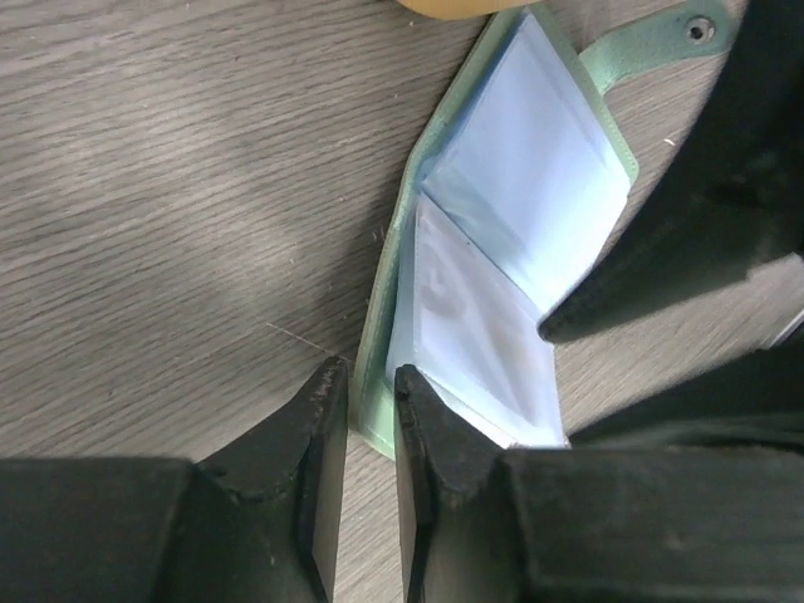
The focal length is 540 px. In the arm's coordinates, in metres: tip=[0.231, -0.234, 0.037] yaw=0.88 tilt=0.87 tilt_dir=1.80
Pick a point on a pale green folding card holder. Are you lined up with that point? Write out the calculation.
Pale green folding card holder: pixel (689, 30)
Going straight down, the gripper lands at: (323, 348)
Gap right in the picture ≈ 0.123 m
Gap up in the picture ≈ 0.101 m
Picture right, in the arm's axes = (cos(yaw), sin(yaw)) = (cos(0.88), sin(0.88)) = (0.637, 0.771)
Picture up, in the arm's axes = (-sin(yaw), cos(yaw)) = (-0.771, 0.637)
Move = gap right * picture right + gap up * picture up = 0.123 * (0.637, 0.771) + 0.101 * (-0.771, 0.637) = (0.000, 0.159) m
Goal = tip + move = (0.231, -0.234) + (0.000, 0.159) = (0.231, -0.075) m
Length of the move = sqrt(0.000^2 + 0.159^2) = 0.159 m
Lined up (within 0.02 m)? 0.159 >= 0.02, so no
